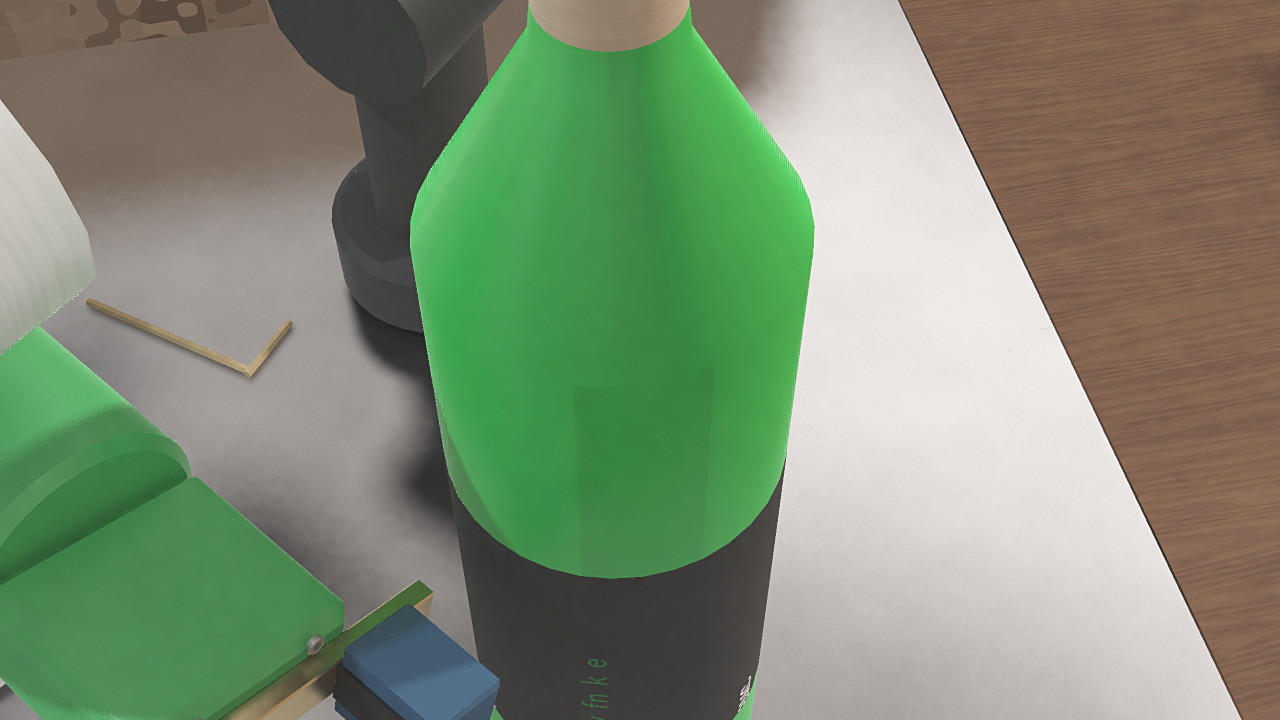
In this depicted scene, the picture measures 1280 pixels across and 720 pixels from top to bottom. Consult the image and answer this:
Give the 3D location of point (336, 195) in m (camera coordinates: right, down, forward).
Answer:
(-0.118, -0.064, 0.630)

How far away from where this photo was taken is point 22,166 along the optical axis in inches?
12.35

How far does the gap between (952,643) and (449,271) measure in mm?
285

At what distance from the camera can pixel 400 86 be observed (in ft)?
1.721

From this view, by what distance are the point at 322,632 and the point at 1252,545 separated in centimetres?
148.2

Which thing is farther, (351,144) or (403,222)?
(351,144)

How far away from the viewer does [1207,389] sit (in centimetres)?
178.6

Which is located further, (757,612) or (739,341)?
(757,612)

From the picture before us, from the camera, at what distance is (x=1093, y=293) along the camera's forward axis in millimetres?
1870

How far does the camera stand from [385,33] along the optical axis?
508mm

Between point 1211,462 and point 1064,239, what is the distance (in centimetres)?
33.6

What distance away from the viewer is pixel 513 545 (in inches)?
15.28

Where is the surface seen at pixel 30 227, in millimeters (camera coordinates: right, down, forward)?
(-120, -26, 318)

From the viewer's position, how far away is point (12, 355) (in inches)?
14.87

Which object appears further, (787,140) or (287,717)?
(787,140)

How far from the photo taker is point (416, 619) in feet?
1.228

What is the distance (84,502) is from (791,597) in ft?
0.876
